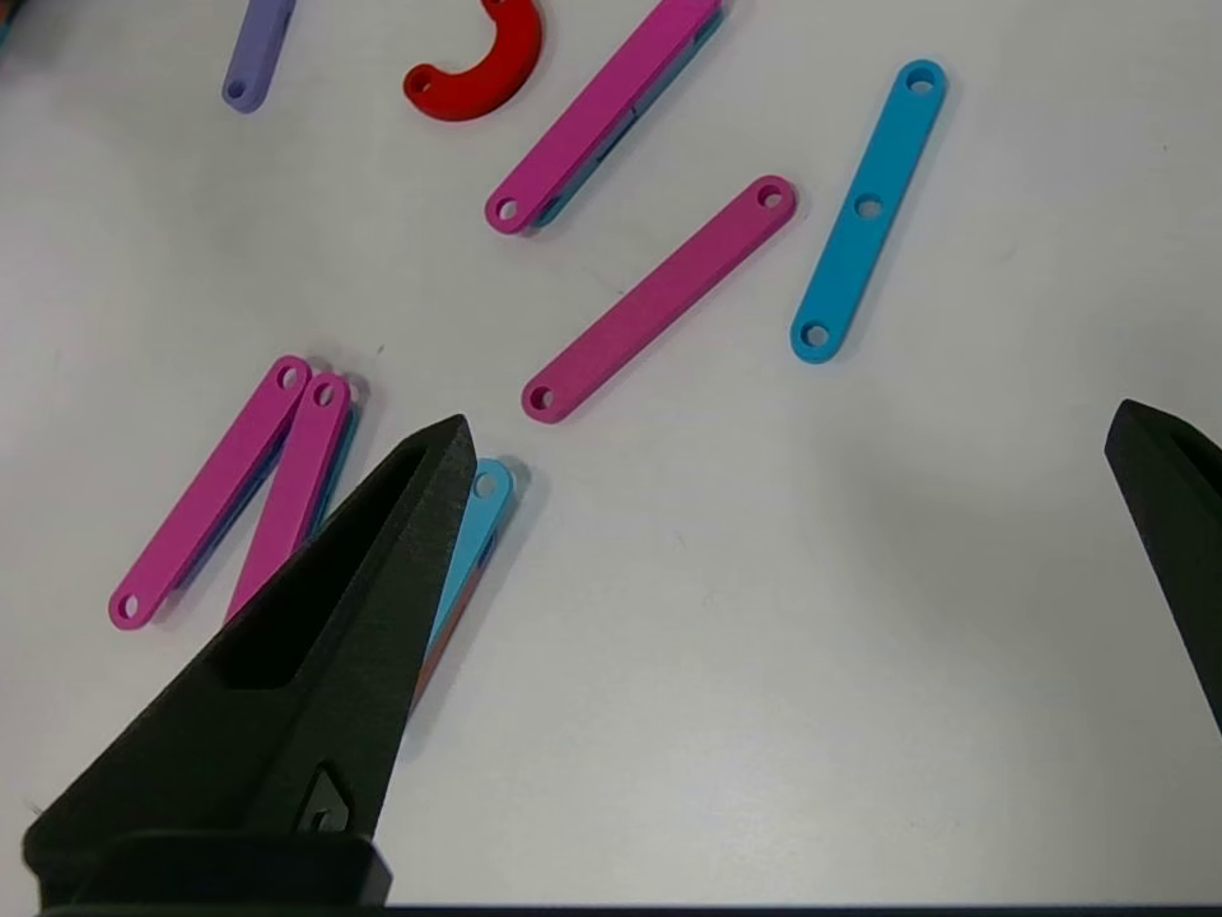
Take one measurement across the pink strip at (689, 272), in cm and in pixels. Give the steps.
Real span ~ 12.8 cm
Edge pixels: (529, 414), (790, 184)
Apparent span = sqrt((790 - 529)**2 + (414 - 184)**2) = 348 px
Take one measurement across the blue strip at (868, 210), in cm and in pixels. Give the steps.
Real span ~ 11.9 cm
Edge pixels: (805, 361), (932, 61)
Apparent span = sqrt((932 - 805)**2 + (361 - 61)**2) = 326 px
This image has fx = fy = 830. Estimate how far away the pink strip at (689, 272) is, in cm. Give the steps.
Distance from the camera = focal length * real span / apparent span = 830 * 12.8 / 348 = 30.5 cm
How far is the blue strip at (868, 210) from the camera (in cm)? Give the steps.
Distance from the camera = focal length * real span / apparent span = 830 * 11.9 / 326 = 30.3 cm
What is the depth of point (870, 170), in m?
0.294
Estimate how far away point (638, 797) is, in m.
0.278
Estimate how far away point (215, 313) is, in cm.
36.2
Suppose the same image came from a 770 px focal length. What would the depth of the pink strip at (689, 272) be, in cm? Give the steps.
Distance from the camera = focal length * real span / apparent span = 770 * 12.8 / 348 = 28.3 cm
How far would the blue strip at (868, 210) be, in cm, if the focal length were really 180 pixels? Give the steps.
Distance from the camera = focal length * real span / apparent span = 180 * 11.9 / 326 = 6.6 cm
